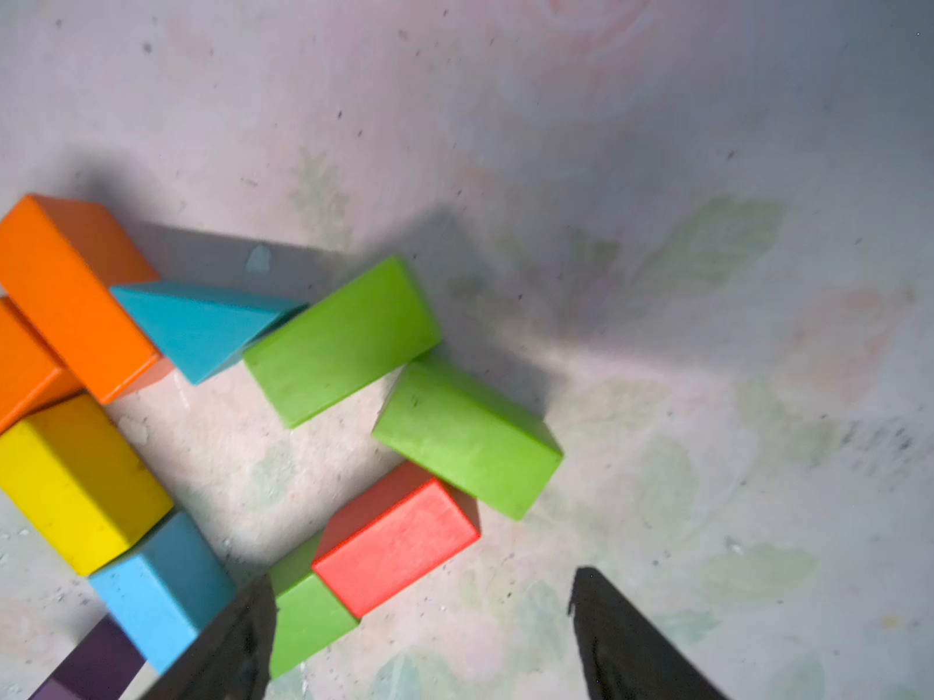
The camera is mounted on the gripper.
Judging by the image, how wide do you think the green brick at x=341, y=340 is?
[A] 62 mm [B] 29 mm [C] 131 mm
B
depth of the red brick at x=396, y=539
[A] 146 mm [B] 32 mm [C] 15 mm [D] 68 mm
A
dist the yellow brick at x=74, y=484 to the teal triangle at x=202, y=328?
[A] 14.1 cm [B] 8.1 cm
B
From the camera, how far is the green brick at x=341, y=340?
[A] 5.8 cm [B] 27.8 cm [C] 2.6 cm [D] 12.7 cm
D
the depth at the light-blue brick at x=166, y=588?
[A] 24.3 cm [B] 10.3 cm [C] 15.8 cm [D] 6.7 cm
C
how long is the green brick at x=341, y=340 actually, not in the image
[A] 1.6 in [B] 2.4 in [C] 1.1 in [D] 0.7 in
B
